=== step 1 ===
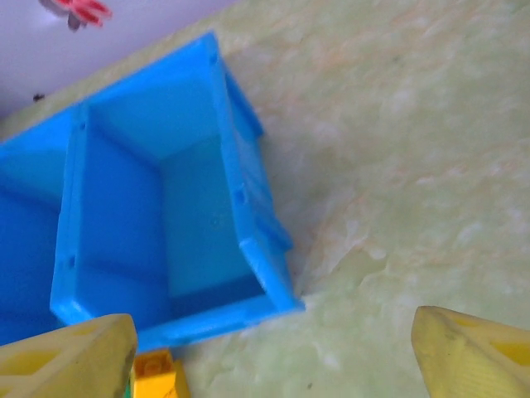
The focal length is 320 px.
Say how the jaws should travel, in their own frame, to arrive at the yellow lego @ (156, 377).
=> Shift 9.0 cm to the left, 16.2 cm down and 10.1 cm forward.
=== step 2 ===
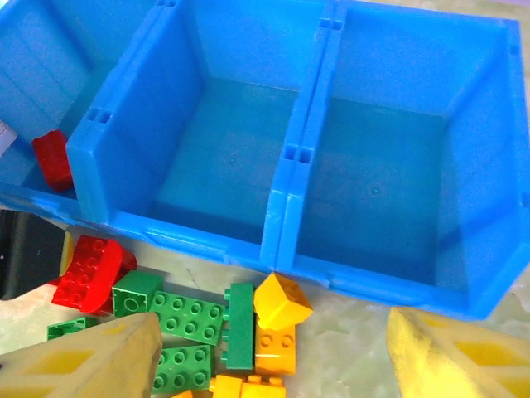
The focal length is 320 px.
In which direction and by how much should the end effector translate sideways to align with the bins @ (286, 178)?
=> Best guess: 1.0 cm to the right.
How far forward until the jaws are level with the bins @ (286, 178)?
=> 13.0 cm or so.
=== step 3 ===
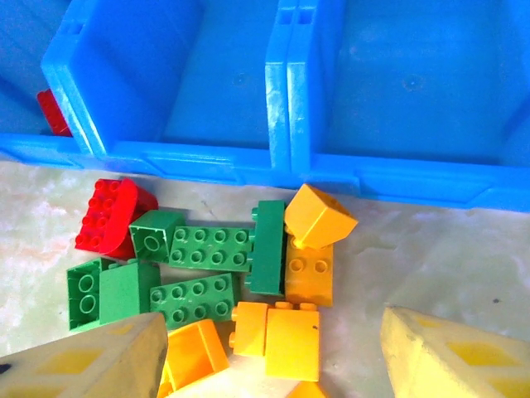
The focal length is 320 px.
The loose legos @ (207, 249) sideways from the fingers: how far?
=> It comes to 4.6 cm to the left.
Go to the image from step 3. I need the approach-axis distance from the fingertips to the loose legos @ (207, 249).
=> Roughly 13.1 cm ahead of the tips.
